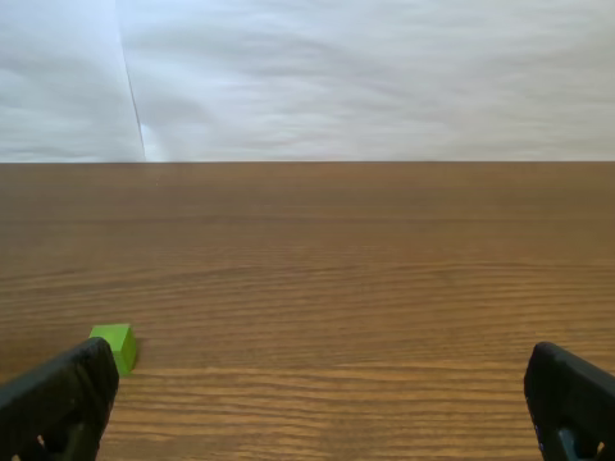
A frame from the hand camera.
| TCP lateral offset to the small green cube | 148 millimeters to the left |
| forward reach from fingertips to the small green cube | 156 millimeters |
